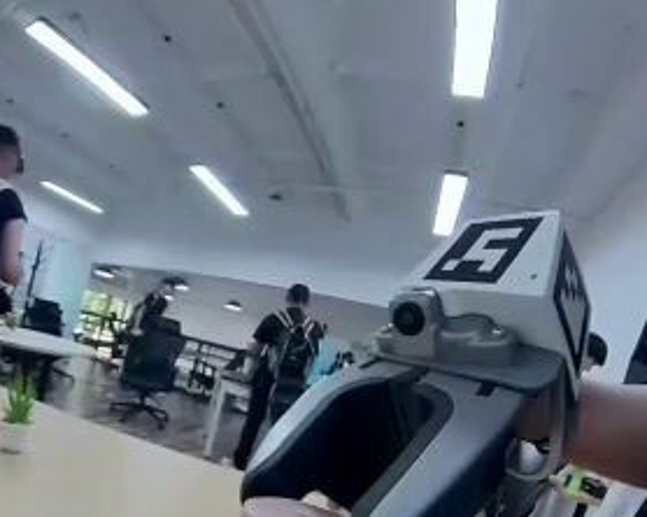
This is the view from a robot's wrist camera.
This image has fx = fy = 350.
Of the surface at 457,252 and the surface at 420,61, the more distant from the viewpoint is the surface at 420,61.
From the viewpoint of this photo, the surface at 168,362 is 3.34 metres away.
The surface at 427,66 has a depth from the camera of 2.93 metres.
